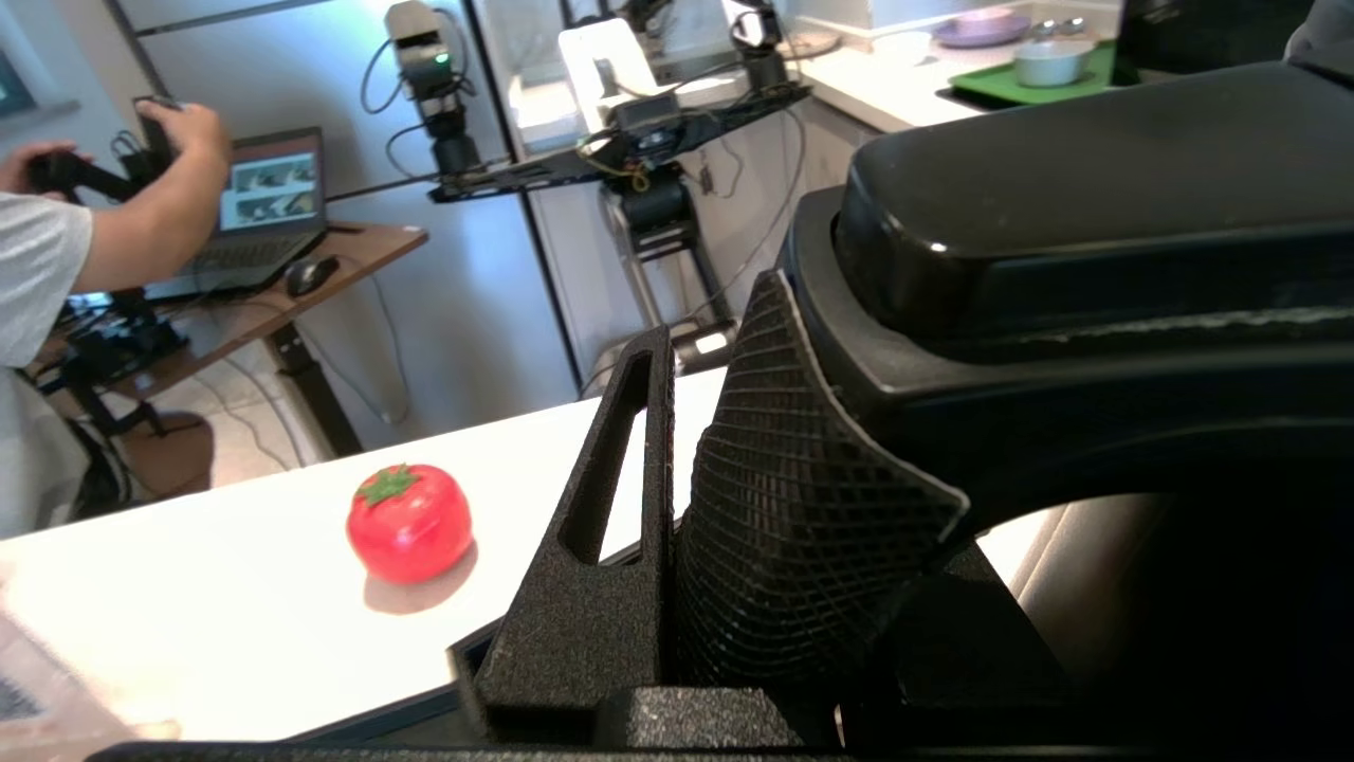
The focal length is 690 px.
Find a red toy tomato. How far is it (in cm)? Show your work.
Pixel: (410, 511)
Endpoints: (382, 469), (435, 575)
Size in pixels = sqrt((435 - 382)^2 + (575 - 469)^2) = 119 px
Physical size ≈ 7.6 cm
Depth = focal length * physical size / size in pixels = 690 * 7.6 / 119 = 44.1 cm
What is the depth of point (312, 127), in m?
1.261
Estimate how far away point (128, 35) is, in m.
1.286
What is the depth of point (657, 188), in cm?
132.4
